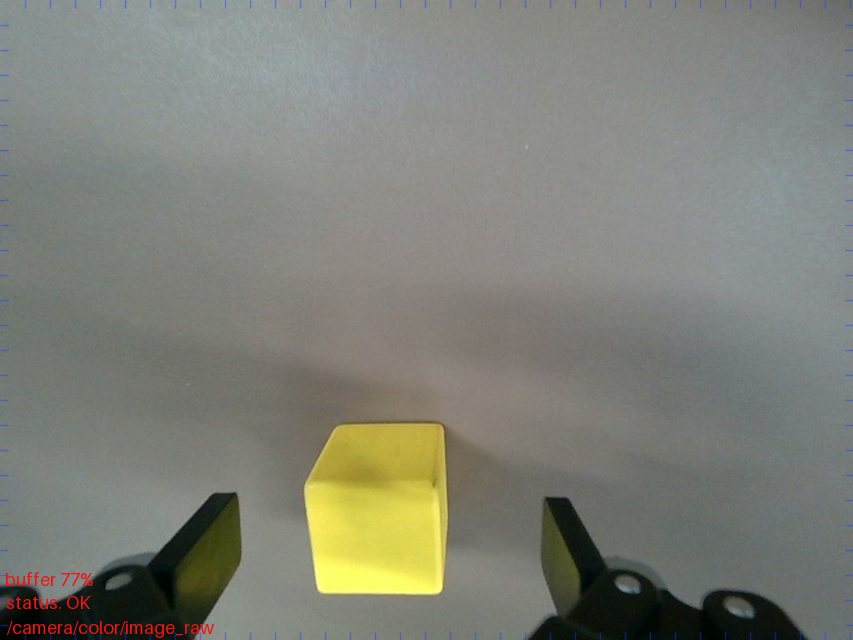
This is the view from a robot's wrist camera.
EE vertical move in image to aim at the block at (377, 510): down
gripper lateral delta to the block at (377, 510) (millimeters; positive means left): +8
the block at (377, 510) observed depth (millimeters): 186
